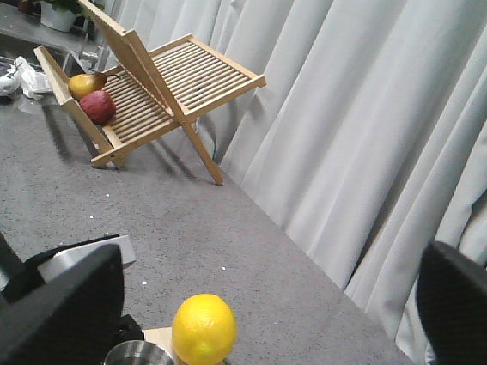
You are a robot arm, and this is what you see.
How much should the hand move in the plane perpendicular to the gripper's axis to point right at the lemon at (204, 325)? Roughly is fine.
Answer:
left: 3 in; down: 9 in
Camera-to-lemon at (204, 325) range? Roughly is fine.
Answer:
approximately 16 in
